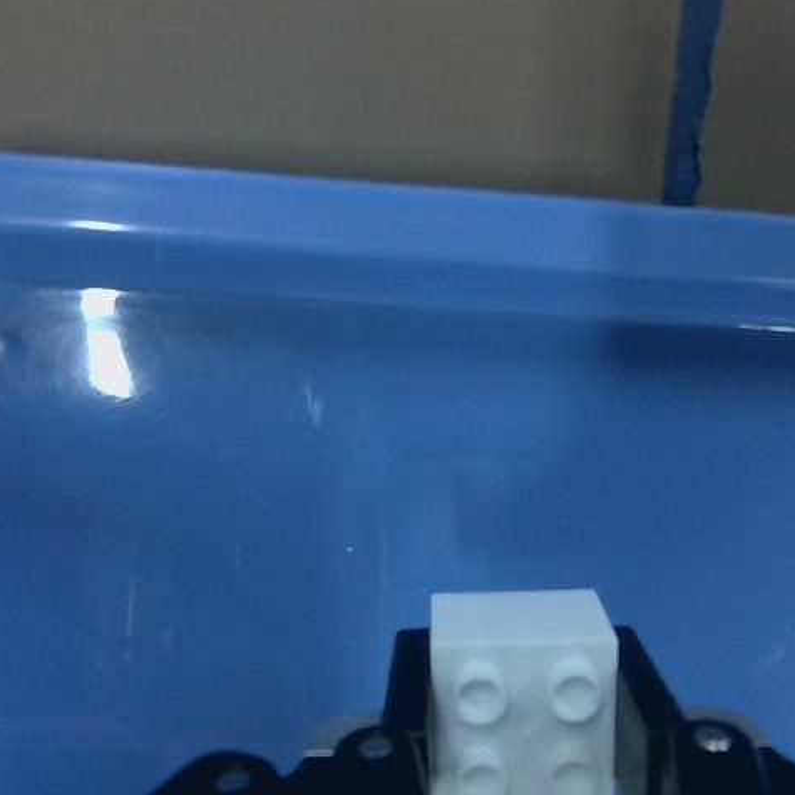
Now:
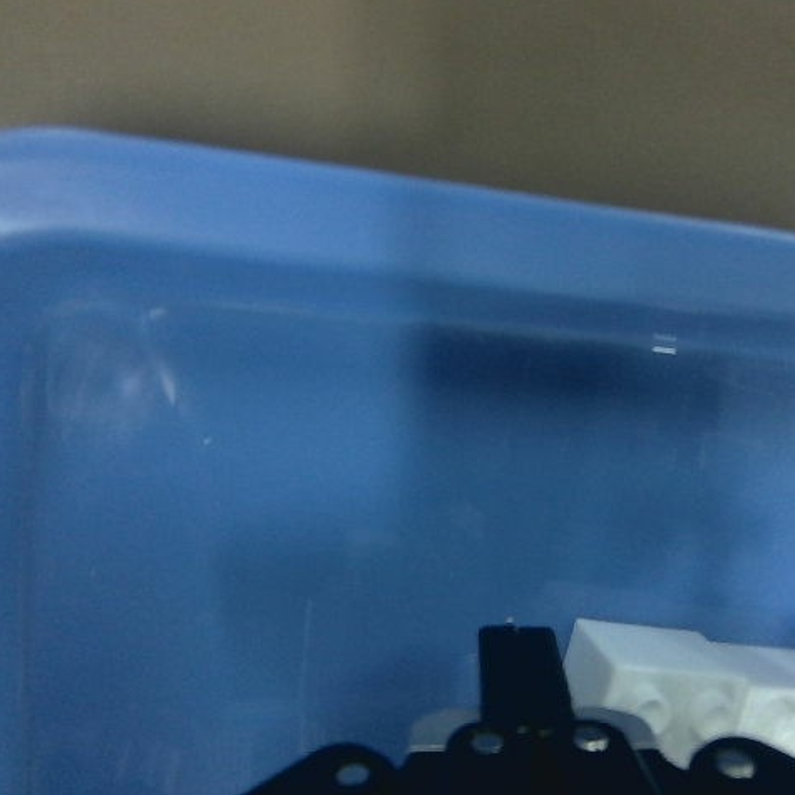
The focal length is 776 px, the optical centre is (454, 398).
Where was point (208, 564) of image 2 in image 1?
[94, 494]
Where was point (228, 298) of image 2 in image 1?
[89, 276]
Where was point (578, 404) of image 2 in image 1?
[400, 358]
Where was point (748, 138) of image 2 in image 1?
[538, 123]
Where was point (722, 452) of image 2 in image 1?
[543, 401]
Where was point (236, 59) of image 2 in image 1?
[92, 93]
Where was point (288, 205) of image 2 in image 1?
[80, 191]
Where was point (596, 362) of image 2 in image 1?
[413, 322]
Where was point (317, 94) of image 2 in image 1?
[156, 115]
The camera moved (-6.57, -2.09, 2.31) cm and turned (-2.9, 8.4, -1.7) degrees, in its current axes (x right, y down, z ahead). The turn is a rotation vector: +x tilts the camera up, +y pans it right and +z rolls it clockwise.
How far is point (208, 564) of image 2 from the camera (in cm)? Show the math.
Match in image 1: (94, 494)
Lens distortion: small
Without the rotation = (94, 494) rotated by (2.9, -8.4, 1.7) degrees = (-56, 447)
Shift in x = -56 - 208 = -264 px
Pixels from centre = -56 - 454 = -510 px
Depth = (focal length * move right - pixels from centre * move ahead) / shift = (776 * (-6.57) - (-510) * 2.31) / (-264) = (-5098.32 - (-1178.1)) / (-264) = -3920.22 / (-264) = 14.8 cm
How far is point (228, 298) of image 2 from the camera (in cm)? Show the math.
Match in image 1: (89, 276)
Lens distortion: small
Without the rotation = (89, 276) rotated by (2.9, -8.4, 1.7) degrees = (-61, 209)
Shift in x = -61 - 228 = -289 px
Pixels from centre = -61 - 454 = -515 px
Depth = (focal length * move right - pixels from centre * move ahead) / shift = (776 * (-6.57) - (-515) * 2.31) / (-289) = (-5098.32 - (-1189.65)) / (-289) = -3908.67 / (-289) = 13.5 cm
